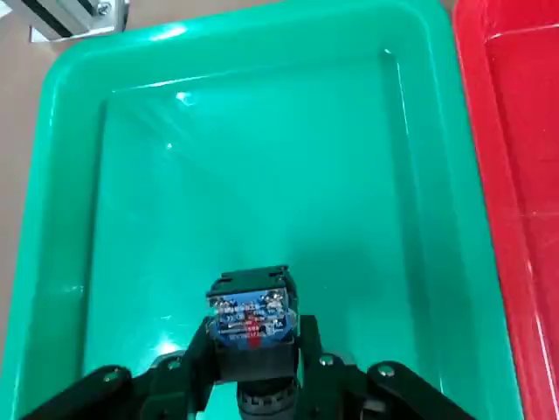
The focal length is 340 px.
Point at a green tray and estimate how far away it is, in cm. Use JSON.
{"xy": [293, 133], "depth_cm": 21.9}
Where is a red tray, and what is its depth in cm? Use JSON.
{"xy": [507, 38], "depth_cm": 20.6}
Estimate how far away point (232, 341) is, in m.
0.131
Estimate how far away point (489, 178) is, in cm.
16.5
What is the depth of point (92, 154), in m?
0.240
